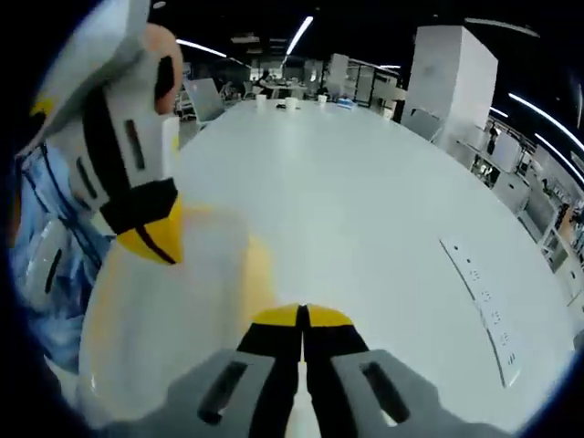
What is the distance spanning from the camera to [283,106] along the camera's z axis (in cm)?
105.3

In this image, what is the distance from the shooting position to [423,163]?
56.2 cm

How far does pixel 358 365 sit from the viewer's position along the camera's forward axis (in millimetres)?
48

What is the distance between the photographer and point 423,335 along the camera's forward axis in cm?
15.6

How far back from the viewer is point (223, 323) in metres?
0.16

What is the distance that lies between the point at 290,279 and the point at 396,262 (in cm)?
14.4

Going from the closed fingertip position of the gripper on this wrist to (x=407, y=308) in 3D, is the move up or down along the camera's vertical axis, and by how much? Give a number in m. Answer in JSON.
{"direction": "down", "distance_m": 0.047}

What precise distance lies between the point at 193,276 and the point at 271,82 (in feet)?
18.12

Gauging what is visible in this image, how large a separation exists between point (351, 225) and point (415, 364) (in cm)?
21.2

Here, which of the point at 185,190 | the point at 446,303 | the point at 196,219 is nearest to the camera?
the point at 446,303

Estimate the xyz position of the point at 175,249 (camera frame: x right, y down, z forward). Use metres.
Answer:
(-0.083, 0.018, 0.104)

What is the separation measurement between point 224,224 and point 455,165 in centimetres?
94.6

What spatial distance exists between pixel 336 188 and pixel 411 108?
10.489 feet

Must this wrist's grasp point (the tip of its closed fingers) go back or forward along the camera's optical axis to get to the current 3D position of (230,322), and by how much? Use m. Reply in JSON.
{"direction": "forward", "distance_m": 0.034}

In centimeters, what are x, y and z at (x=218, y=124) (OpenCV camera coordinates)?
(-36.8, -42.2, 70.1)

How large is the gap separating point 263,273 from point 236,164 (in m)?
0.29

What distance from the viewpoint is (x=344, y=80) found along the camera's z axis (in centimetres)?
484.0

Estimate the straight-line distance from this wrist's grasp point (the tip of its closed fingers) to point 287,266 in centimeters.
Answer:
9.7

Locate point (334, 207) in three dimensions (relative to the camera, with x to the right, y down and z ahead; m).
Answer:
(0.051, -0.023, 0.314)

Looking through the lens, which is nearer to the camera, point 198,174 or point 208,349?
point 208,349

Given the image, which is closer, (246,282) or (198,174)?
(246,282)

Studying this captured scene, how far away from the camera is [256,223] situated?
0.27 metres

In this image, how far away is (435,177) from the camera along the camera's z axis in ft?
1.60

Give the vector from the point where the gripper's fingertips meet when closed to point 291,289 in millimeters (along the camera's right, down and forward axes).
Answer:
(-24, 19, 71)

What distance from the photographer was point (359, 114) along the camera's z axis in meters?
1.16

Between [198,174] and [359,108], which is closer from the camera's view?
[198,174]

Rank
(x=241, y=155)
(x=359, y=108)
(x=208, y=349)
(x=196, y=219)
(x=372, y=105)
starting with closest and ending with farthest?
(x=208, y=349)
(x=196, y=219)
(x=241, y=155)
(x=359, y=108)
(x=372, y=105)
